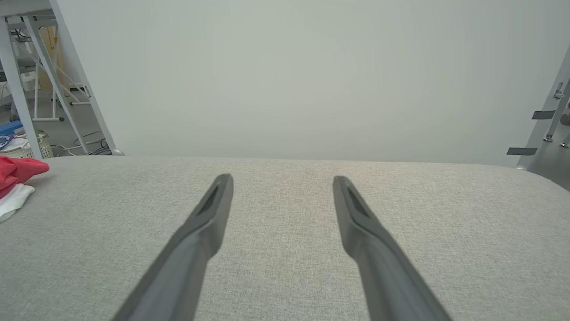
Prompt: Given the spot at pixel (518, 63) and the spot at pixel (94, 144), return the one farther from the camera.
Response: The spot at pixel (94, 144) is further.

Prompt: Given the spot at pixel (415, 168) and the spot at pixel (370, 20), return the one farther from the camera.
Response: The spot at pixel (370, 20) is further.

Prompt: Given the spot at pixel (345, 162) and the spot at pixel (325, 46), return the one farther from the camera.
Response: The spot at pixel (325, 46) is further.

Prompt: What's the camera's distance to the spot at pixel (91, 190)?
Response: Depth: 15.2 in.

